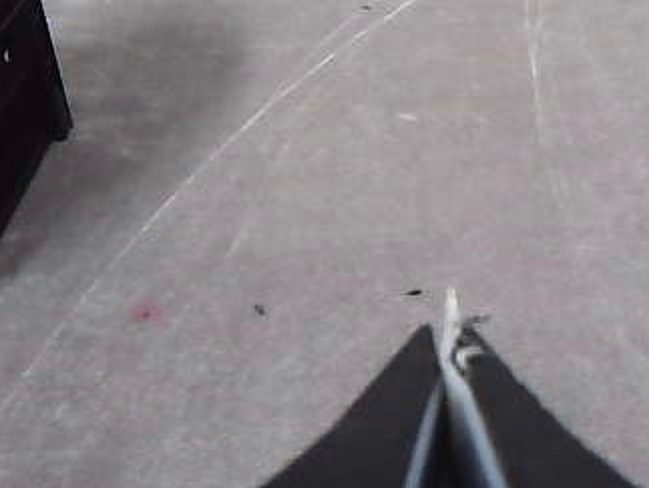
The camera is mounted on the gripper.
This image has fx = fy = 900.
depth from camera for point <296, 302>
31.3 cm.
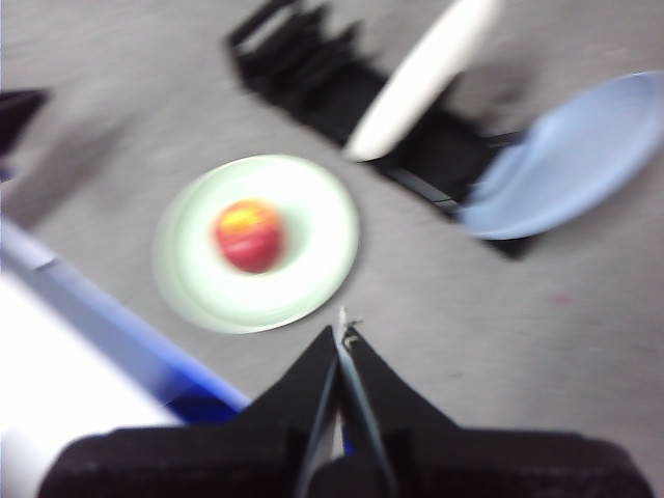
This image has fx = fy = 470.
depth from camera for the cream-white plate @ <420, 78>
37.3 cm.
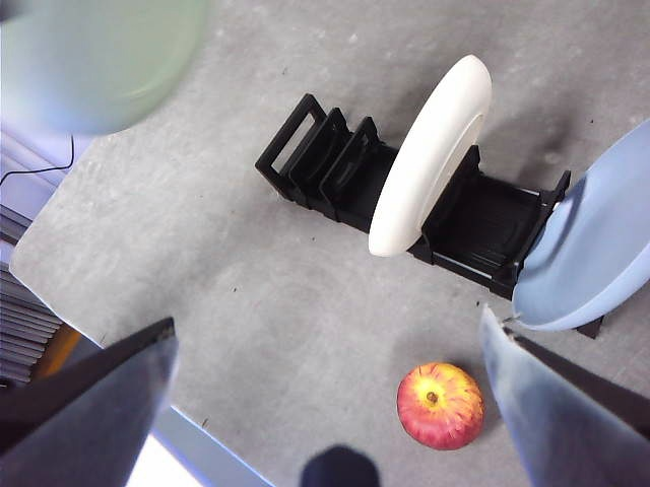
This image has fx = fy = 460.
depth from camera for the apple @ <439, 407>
37.8 cm.
